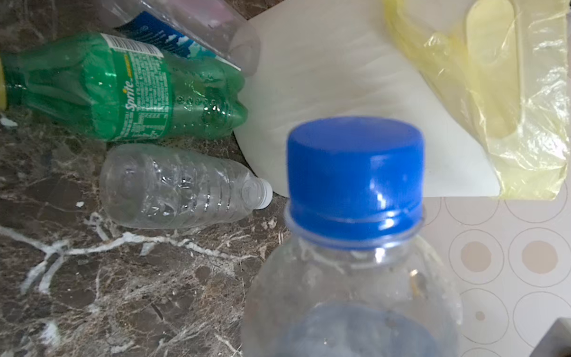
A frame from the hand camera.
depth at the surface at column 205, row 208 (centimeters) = 27.0
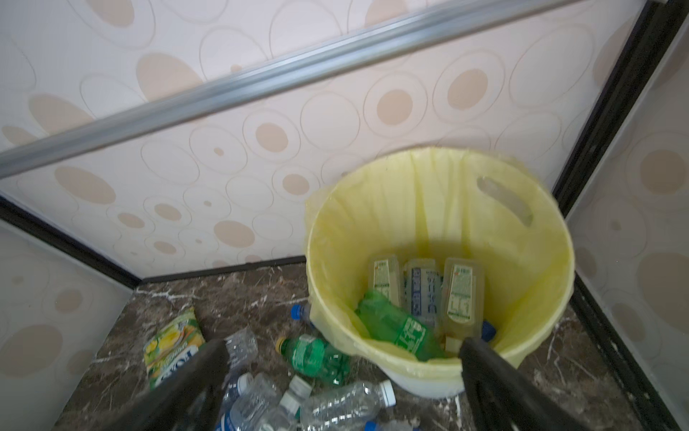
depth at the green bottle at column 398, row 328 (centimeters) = 33.7
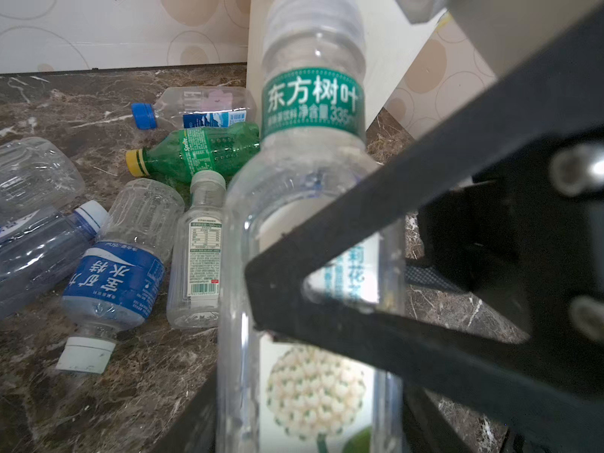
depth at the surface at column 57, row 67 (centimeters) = 39.7
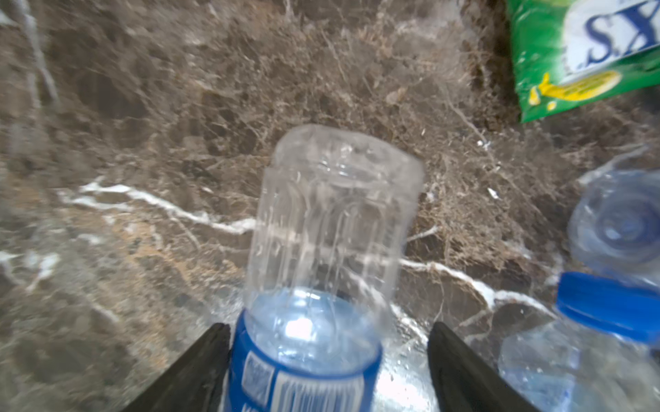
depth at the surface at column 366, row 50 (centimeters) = 12.6
